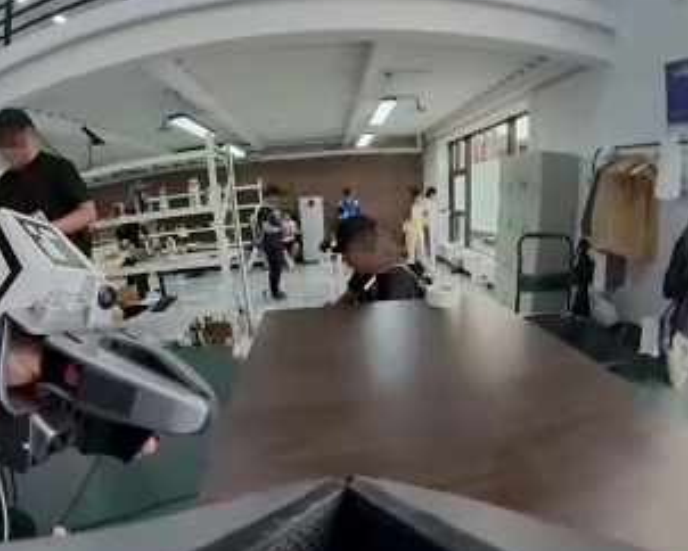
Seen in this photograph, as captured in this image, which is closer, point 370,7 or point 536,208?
point 370,7

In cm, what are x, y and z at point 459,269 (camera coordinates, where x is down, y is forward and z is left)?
(-11.0, 537.3, -184.4)

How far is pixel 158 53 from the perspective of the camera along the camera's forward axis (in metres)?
2.27

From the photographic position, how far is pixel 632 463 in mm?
372

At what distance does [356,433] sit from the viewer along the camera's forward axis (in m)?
0.51

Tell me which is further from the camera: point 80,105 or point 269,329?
point 80,105

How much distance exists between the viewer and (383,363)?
75.2cm

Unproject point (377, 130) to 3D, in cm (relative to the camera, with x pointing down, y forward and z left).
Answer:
(-230.1, 529.9, -51.8)

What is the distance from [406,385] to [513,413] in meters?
0.21

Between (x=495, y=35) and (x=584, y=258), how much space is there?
1.99m

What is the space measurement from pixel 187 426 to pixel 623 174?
2.93 metres

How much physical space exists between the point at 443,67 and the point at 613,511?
4429 mm

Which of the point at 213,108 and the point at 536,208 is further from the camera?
the point at 213,108

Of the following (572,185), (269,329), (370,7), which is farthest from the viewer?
(572,185)

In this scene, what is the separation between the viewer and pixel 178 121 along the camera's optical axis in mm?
3894

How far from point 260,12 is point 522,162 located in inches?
110.53

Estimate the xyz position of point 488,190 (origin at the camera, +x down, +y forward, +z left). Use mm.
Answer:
(-1328, 4994, -2190)

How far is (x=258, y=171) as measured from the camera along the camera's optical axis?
5.63m

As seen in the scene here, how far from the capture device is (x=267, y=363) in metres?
0.78

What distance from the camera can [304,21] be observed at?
2254 millimetres

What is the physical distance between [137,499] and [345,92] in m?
4.86

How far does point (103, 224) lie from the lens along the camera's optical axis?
2.54 meters

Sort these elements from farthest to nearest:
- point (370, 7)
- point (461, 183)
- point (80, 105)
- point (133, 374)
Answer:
1. point (461, 183)
2. point (80, 105)
3. point (370, 7)
4. point (133, 374)
